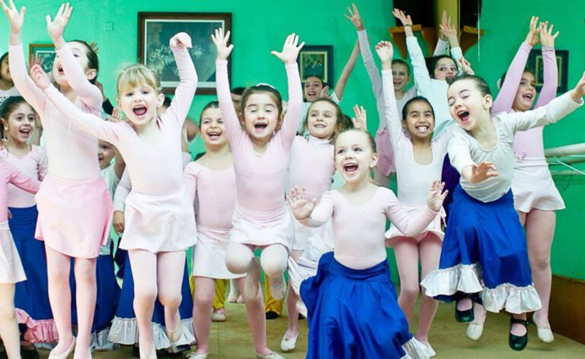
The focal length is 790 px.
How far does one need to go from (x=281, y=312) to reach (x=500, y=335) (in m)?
1.29

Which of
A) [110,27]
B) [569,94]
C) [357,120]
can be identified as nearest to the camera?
[569,94]

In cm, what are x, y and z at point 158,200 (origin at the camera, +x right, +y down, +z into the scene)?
(-54, 9, 320)

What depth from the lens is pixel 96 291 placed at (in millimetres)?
3449

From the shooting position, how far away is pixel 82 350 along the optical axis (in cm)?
328

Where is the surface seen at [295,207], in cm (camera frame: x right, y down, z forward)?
(1, 11, 299)

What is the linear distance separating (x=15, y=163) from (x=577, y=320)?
2.88 metres

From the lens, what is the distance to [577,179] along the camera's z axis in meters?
4.18

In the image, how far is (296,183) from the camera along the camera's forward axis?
152 inches

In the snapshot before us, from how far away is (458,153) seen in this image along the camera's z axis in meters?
3.14

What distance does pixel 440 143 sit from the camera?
3793 millimetres

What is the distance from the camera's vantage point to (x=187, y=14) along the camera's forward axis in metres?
5.65

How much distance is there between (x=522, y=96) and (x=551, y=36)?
33 centimetres

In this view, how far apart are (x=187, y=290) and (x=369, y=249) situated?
1.05 meters

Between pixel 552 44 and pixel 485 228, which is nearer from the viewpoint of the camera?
pixel 485 228

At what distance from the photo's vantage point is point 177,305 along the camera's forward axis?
3.27 m

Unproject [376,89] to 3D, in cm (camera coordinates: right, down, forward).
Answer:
(52, -56, 491)

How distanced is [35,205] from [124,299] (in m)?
0.64

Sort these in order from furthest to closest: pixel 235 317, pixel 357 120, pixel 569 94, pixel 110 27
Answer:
pixel 110 27
pixel 235 317
pixel 357 120
pixel 569 94

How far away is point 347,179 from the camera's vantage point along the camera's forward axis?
10.6 feet

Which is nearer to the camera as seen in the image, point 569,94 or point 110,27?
point 569,94

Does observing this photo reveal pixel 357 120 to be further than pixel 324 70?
No

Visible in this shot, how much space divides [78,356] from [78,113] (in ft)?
3.30
